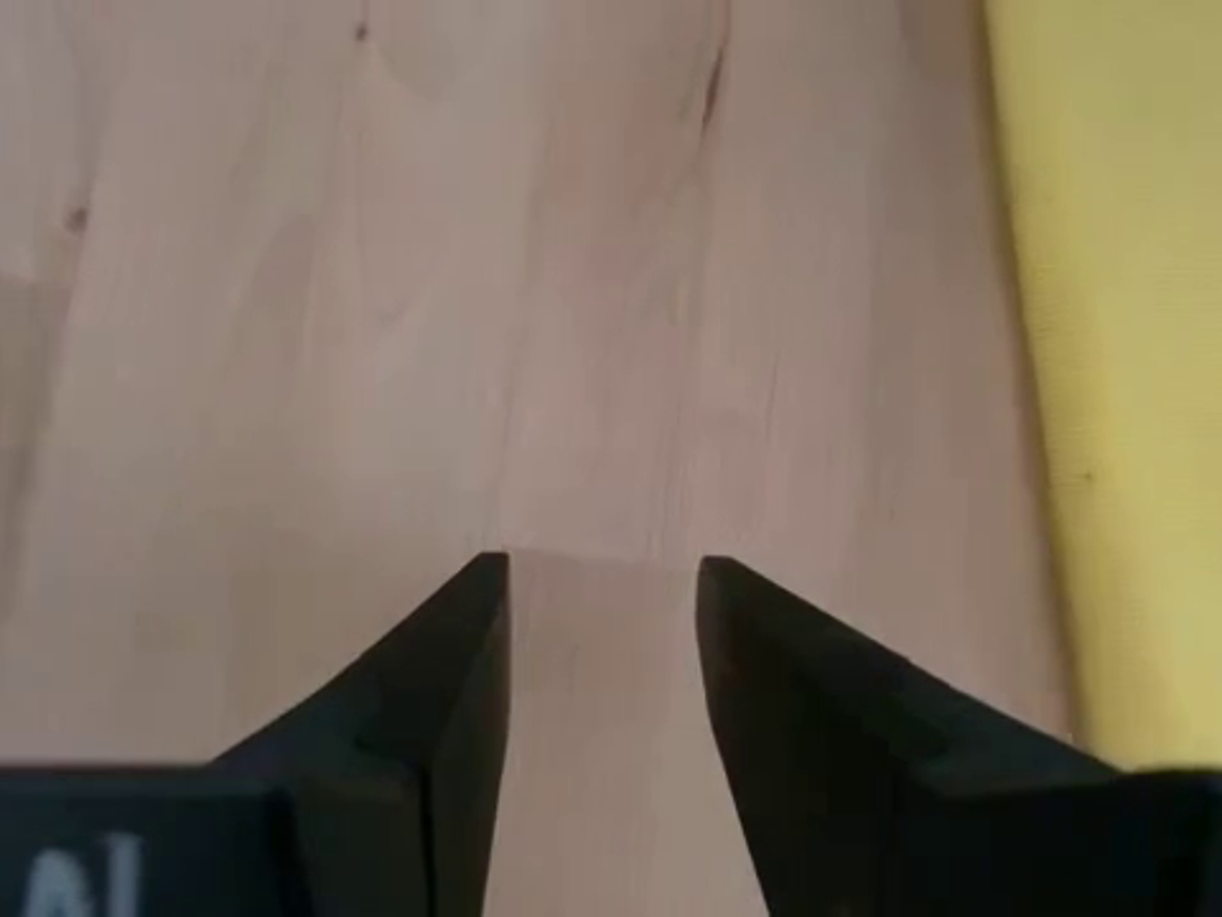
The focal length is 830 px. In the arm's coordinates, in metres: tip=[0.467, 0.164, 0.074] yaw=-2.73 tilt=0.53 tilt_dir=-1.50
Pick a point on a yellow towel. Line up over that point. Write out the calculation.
Yellow towel: at (1179, 100)
Going straight down, the gripper lands at: (522, 590)
Gap right in the image ≈ 0.192 m
Gap up in the image ≈ 0.140 m
Image right, in the arm's axes = (cos(yaw), sin(yaw)) = (cos(-2.73), sin(-2.73)) = (-0.916, -0.400)
Image up, in the arm's axes = (-sin(yaw), cos(yaw)) = (0.400, -0.916)
Move = gap right · image right + gap up · image up = 0.192 · (-0.916, -0.400) + 0.140 · (0.400, -0.916) = (-0.120, -0.205) m
Target = tip + move = (0.467, 0.164) + (-0.120, -0.205) = (0.347, -0.041) m
Distance to move = √((-0.120)² + (-0.205)²) = 0.238 m
Lined up to begin with (within 0.02 m)? 0.238 ≥ 0.02, so no
